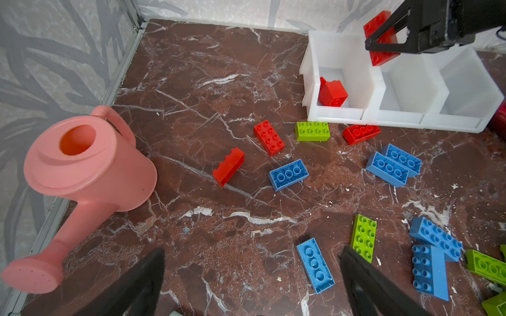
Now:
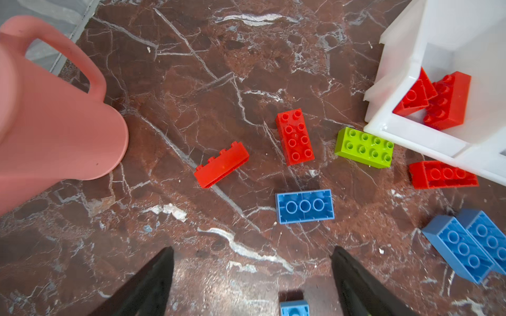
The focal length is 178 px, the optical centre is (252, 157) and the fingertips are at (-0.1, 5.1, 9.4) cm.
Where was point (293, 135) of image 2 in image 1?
[267, 135]
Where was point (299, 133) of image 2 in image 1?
[271, 133]
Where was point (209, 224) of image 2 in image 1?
[230, 211]
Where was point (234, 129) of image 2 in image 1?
[229, 145]
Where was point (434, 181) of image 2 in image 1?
[357, 136]
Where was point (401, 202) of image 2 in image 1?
[347, 156]
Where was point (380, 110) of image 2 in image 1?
[311, 106]
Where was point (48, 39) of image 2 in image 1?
[111, 116]
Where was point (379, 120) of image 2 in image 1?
[313, 112]
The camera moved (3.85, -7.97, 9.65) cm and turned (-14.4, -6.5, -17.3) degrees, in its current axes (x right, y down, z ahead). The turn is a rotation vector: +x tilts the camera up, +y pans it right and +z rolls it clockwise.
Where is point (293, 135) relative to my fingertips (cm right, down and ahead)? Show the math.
In image 1: (267, 135)
Lens distortion: small
Without the rotation = (267, 135) rotated by (14.4, 6.5, 17.3) degrees = (303, 96)
Parallax in y = 96 − 135 = -39 px
Pixels from centre = 96 − 157 = -61 px
Depth = (focal length × move down − pixels from centre × move ahead) / parallax = (178 × (-7.97) − (-61) × 9.65) / (-39) = (-1418.66 − (-588.65)) / (-39) = -830.01 / (-39) = 21.3 cm
Right of the camera ≈ 5.0 cm
Down from the camera ≈ -2.4 cm
Offset = (right, down, depth) − fingertips = (5.0, -2.4, 21.3) − (-0.1, 5.1, 9.4) = (5.1, -7.5, 11.9) cm
If I closed now, would that point be between the fingertips? no
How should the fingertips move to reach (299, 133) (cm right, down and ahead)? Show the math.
In image 1: (271, 133)
Lens distortion: small
Without the rotation = (271, 133) rotated by (14.4, 6.5, 17.3) degrees = (307, 95)
Parallax in y = 95 − 133 = -38 px
Pixels from centre = 95 − 157 = -62 px
Depth = (focal length × move down − pixels from centre × move ahead) / parallax = (178 × (-7.97) − (-62) × 9.65) / (-38) = (-1418.66 − (-598.3)) / (-38) = -820.36 / (-38) = 21.6 cm
Right of the camera ≈ 5.8 cm
Down from the camera ≈ -2.7 cm
Offset = (right, down, depth) − fingertips = (5.8, -2.7, 21.6) − (-0.1, 5.1, 9.4) = (5.9, -7.8, 12.2) cm
If I closed now, would that point be between the fingertips? no
